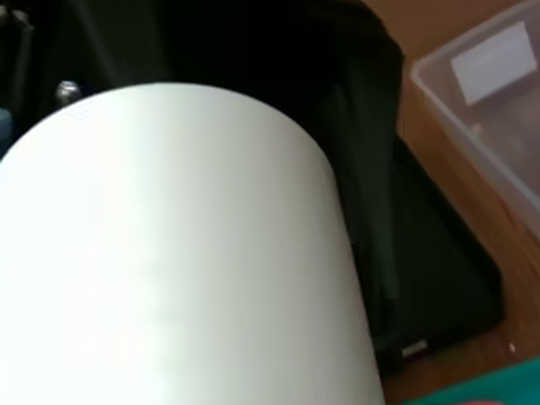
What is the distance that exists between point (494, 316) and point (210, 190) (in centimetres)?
51.4

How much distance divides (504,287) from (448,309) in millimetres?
50

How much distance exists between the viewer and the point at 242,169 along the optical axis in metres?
0.09

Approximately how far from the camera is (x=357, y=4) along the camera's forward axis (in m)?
0.17

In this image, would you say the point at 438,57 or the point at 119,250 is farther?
the point at 438,57

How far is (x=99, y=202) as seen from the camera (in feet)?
0.28

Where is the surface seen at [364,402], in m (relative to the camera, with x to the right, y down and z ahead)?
(0.012, 0.026, 0.085)

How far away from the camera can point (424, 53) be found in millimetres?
908

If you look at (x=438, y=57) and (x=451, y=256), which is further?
(x=438, y=57)

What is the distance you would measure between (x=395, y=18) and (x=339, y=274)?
2.738 ft

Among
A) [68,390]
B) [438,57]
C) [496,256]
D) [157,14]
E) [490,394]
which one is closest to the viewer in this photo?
[68,390]

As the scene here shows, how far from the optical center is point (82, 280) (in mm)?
78

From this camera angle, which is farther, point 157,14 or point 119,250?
point 157,14

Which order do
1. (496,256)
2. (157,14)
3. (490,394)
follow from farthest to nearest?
(496,256) → (490,394) → (157,14)

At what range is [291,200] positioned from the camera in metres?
0.09

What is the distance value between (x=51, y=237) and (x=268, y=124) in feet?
0.12

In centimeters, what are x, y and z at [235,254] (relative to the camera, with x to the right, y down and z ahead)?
(-0.5, 0.7, 8.2)

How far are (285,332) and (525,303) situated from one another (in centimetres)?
53.0

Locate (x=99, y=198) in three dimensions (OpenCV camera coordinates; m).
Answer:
(-0.024, -0.001, 0.084)

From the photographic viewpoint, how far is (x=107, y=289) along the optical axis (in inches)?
3.04

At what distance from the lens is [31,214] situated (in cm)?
8.7

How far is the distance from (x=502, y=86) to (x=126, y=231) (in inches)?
28.24

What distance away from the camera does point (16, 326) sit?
0.256 feet
